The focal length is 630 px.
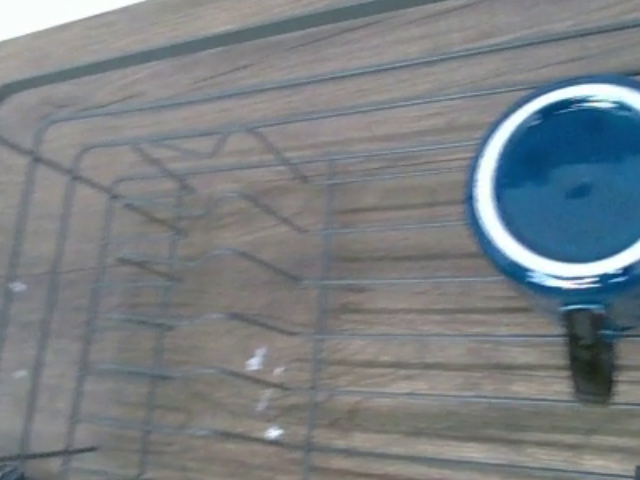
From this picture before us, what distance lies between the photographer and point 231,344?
39.0 cm

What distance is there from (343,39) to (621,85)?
23.2 centimetres

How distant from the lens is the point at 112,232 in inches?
18.19

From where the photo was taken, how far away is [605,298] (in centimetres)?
21.1

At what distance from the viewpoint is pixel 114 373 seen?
42.4 cm

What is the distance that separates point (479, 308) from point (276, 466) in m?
0.147

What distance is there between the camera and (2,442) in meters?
0.452

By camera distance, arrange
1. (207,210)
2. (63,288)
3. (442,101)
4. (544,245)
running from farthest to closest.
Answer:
1. (63,288)
2. (207,210)
3. (442,101)
4. (544,245)

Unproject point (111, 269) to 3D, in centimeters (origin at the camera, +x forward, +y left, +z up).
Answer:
(45.3, 15.2, -2.2)

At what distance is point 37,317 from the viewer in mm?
472

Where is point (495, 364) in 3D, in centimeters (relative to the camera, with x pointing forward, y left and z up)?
(31.6, -9.0, -6.4)

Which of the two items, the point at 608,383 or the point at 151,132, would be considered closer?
the point at 608,383

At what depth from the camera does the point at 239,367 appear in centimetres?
38.3

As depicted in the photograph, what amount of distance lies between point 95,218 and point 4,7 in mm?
220

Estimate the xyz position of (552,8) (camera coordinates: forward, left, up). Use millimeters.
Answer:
(360, -132, 131)

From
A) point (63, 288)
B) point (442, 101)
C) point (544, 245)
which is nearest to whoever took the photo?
point (544, 245)

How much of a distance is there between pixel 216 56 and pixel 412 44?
0.493ft

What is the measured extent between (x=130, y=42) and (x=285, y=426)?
337 mm

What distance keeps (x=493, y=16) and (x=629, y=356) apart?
8.23 inches

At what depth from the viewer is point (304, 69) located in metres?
0.427

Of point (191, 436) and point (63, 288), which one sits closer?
point (191, 436)

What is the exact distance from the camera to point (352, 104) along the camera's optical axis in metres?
0.401
